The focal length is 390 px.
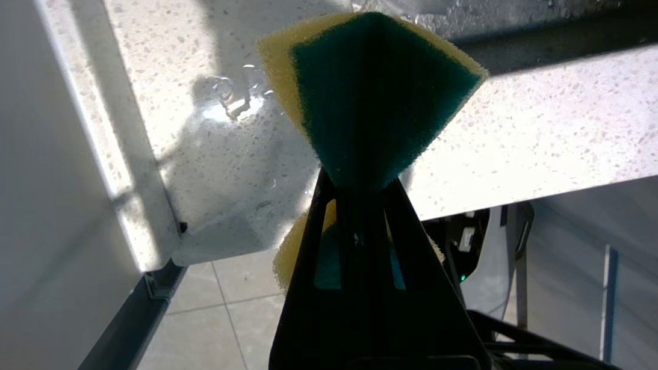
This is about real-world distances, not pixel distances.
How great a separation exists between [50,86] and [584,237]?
3.284ft

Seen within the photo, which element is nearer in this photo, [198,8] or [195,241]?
[198,8]

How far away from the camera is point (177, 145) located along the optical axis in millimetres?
271

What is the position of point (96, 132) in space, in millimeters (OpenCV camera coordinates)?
(-135, -30, 223)

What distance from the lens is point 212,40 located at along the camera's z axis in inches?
9.90

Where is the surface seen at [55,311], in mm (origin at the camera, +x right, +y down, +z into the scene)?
(-127, 59, 177)

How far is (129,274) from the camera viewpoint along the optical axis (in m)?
0.24

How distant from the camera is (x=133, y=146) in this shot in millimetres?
245

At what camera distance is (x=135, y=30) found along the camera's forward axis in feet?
0.81

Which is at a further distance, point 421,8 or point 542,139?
point 421,8

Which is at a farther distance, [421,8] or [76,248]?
[421,8]

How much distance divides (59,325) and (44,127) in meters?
0.10

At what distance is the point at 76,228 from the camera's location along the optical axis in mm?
201

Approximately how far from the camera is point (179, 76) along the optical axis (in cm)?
25.7

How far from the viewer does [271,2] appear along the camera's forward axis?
24.7 centimetres

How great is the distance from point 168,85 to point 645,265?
2.827 feet

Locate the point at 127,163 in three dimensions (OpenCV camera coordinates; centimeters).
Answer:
(-12.3, -1.3, 23.5)

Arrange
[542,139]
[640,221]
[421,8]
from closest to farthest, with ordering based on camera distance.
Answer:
[542,139], [421,8], [640,221]

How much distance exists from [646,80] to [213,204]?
32.0cm

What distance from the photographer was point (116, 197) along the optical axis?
0.23m

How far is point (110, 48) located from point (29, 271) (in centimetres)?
14.1

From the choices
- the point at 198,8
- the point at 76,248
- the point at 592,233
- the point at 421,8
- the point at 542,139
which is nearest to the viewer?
the point at 76,248

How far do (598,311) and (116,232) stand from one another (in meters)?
1.03
